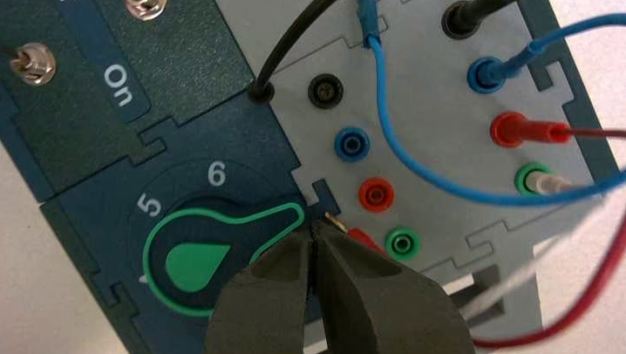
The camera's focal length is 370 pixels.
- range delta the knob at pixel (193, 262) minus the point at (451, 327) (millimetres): 58
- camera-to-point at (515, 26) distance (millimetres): 140
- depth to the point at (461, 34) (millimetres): 138
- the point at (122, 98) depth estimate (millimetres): 143
